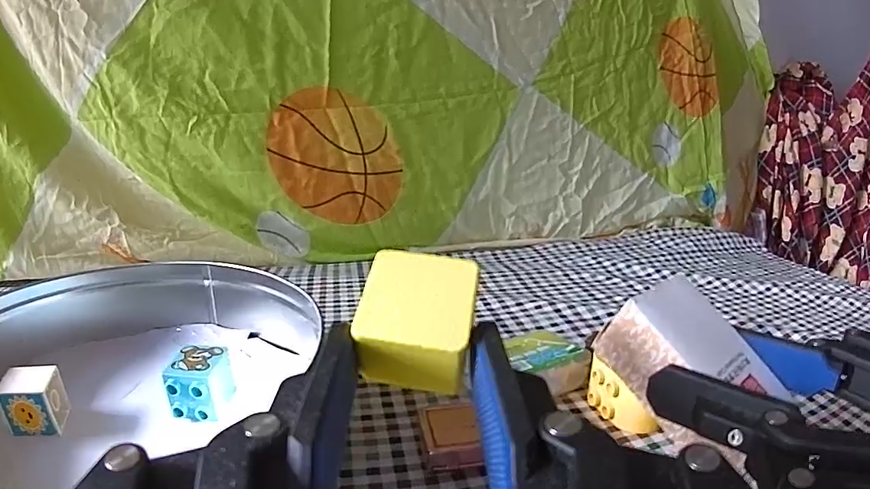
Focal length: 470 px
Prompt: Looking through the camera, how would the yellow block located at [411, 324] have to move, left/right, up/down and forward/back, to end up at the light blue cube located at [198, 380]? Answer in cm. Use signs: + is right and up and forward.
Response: [-11.7, -6.3, 11.6]

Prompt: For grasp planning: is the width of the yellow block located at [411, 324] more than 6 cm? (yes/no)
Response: No

